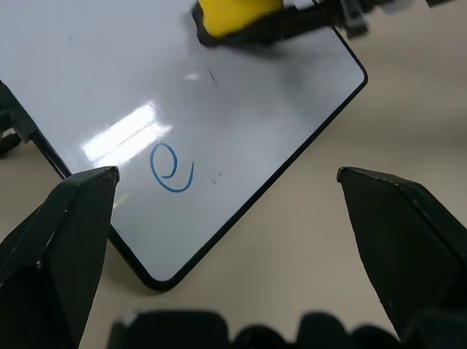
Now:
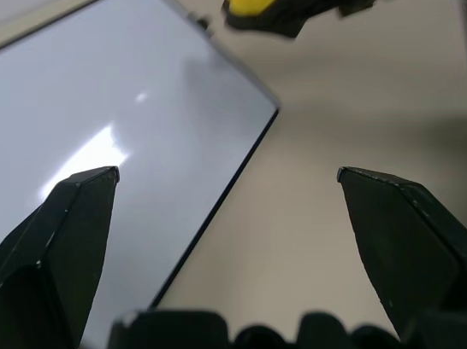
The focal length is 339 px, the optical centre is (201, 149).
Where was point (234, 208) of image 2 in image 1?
[308, 155]
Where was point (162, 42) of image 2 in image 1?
out of view
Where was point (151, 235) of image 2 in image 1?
[225, 151]
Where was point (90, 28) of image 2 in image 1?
out of view
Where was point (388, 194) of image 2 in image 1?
on the gripper
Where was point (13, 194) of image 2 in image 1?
[102, 69]
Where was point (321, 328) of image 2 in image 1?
on the gripper
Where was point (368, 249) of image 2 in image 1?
on the gripper
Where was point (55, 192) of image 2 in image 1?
on the gripper
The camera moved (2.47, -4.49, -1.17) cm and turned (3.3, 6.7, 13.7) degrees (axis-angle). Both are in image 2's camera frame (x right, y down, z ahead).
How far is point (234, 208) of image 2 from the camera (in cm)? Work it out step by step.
In image 1: (308, 155)
Lens distortion: small
Without the rotation = (308, 155) rotated by (-3.3, -6.7, -13.7) degrees = (267, 154)
Shift in y = 154 - 208 = -54 px
Pixels from centre = 154 - 149 = 5 px
Depth = (focal length * move down - pixels from centre * move ahead) / shift = (339 * (-4.49) - 5 * (-1.17)) / (-54) = (-1522.11 - (-5.85)) / (-54) = -1516.26 / (-54) = 28.1 cm
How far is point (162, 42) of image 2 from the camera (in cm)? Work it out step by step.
In image 1: out of view, so can't triangulate
Depth: about 32.2 cm
